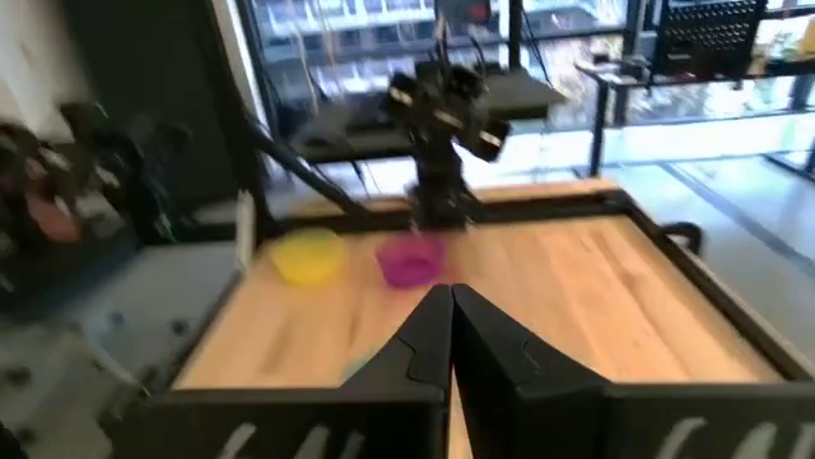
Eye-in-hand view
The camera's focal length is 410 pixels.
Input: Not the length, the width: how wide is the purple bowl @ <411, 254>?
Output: about 10.9cm
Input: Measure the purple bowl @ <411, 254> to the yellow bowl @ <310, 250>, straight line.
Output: about 19.4cm
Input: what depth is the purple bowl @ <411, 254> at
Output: about 72.4cm
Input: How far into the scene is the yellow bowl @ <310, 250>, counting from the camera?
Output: about 76.6cm
